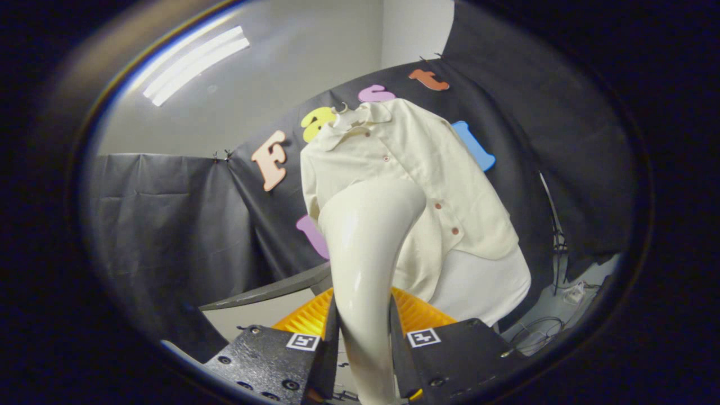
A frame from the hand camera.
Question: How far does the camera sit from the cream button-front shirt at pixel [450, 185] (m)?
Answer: approx. 0.392 m

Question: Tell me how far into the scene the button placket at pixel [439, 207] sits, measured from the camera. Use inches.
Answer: approx. 15.0 in

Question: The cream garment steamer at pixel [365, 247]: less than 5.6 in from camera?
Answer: yep

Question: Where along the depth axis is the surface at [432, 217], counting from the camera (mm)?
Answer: approx. 371 mm

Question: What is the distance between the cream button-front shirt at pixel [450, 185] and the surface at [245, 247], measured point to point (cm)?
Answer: approx. 88.0 cm

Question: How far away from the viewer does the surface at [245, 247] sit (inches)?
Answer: approx. 29.1 in

